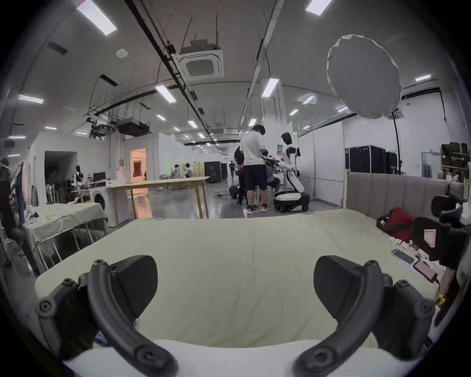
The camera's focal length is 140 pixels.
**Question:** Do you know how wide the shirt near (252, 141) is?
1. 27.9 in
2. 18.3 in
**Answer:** 2. 18.3 in

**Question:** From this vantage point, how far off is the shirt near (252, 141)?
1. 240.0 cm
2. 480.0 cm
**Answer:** 1. 240.0 cm

